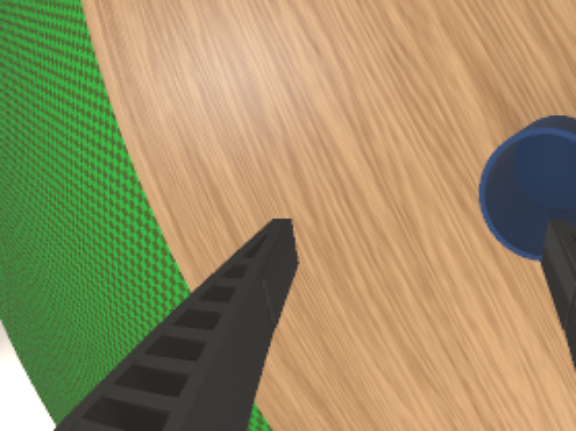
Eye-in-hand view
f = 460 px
Quick one: depth of the mug at [552, 178]?
26.8 centimetres
Is it more than 100 centimetres from the camera to the surface at [201, 227]? Yes or no?
no
How far is the mug at [552, 178] located from the surface at [541, 382]?
17.0 centimetres
Tell me the distance from the viewpoint to the surface at [312, 287].
42.1 centimetres
I want to know how far the surface at [451, 403] is from the camera.
36.9 centimetres
is the surface at [477, 67] behind the surface at [490, 326] depth-wise
Yes or no?
no
